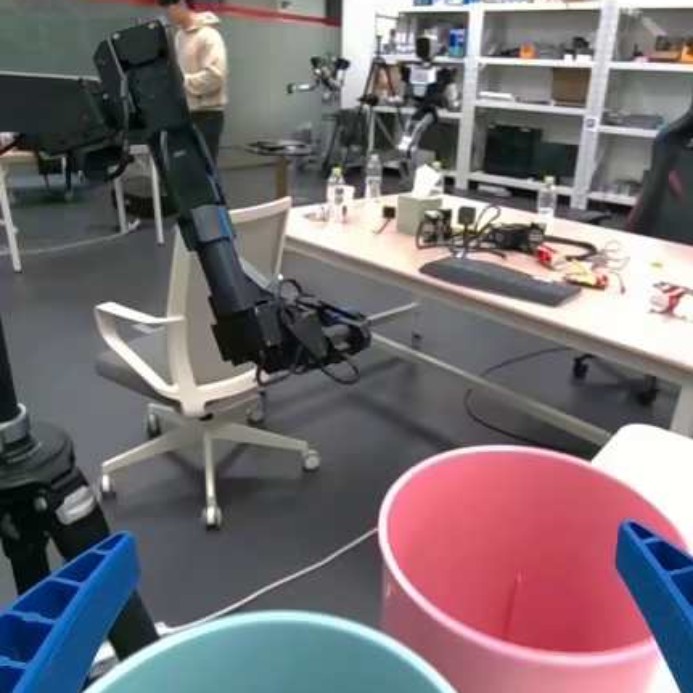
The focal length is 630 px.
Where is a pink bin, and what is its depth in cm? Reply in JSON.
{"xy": [518, 586], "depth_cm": 43.0}
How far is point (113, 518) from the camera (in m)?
1.973
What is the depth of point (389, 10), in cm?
747.9
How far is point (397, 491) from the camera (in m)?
0.354
